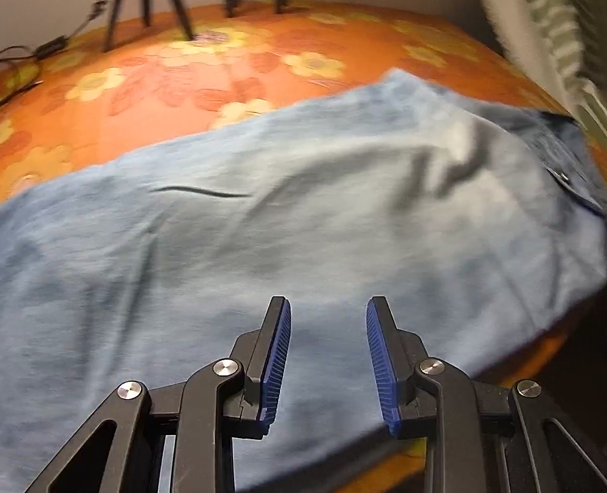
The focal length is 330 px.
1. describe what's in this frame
A gripper with two open fingers is over a light blue denim-like cloth spread on an orange floral cover, with some dark legs and a cable at the back.
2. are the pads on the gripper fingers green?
No, the finger pads are blue.
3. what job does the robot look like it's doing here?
It looks like it's handling or folding a piece of clothing, though the fingers aren't holding it yet.
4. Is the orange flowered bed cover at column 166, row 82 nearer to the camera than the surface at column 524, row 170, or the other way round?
the surface at column 524, row 170
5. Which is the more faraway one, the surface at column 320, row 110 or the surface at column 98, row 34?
the surface at column 98, row 34
